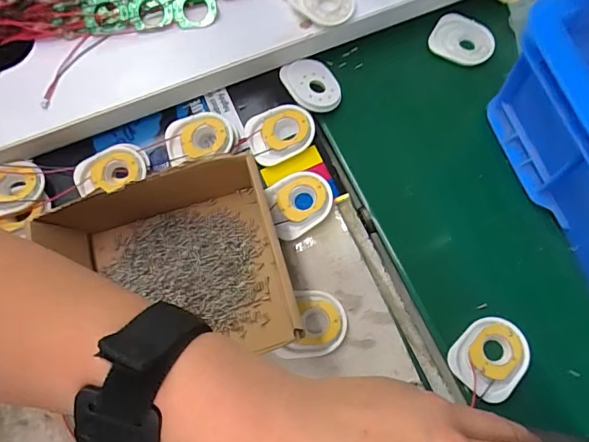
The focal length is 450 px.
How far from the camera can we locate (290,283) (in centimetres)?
34.5

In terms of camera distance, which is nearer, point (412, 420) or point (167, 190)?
point (412, 420)

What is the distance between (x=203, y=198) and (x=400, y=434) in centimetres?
24.2

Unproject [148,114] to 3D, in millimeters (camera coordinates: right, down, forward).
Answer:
(-129, -94, 396)

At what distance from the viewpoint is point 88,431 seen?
0.176m

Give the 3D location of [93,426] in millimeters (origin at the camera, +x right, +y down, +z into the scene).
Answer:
(-78, 80, 175)

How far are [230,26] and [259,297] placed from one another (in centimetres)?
23.8

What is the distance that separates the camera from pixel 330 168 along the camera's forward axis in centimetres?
37.1

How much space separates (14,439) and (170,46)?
1.088ft

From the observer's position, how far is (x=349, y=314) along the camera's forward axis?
13.40 inches

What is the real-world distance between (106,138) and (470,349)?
351 millimetres

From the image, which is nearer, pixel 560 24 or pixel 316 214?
pixel 560 24

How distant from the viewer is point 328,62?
419 millimetres

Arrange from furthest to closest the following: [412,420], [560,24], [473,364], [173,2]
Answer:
[173,2] → [473,364] → [560,24] → [412,420]

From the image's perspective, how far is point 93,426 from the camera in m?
0.175

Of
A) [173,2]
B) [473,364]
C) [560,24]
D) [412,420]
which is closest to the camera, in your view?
[412,420]

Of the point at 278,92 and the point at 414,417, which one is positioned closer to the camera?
the point at 414,417

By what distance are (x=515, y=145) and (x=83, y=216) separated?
0.349 meters

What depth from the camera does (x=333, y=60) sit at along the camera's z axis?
16.49 inches

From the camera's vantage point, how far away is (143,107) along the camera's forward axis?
385mm

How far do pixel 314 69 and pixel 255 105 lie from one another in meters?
0.064

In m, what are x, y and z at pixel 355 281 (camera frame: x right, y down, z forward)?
(0.047, 0.046, 0.344)

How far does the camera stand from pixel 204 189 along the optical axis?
0.345m
